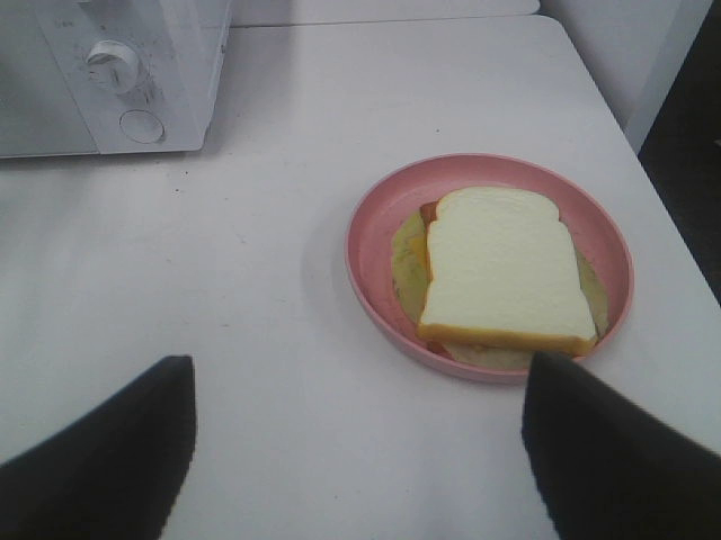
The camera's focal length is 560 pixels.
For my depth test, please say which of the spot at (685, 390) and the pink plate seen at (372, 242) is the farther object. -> the pink plate seen at (372, 242)
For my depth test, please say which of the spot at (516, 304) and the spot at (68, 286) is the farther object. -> the spot at (68, 286)
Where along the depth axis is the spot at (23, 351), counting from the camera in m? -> about 0.403m
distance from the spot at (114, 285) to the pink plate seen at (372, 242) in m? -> about 0.204m
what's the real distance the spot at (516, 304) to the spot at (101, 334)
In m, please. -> about 0.293m
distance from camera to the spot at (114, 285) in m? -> about 0.440m
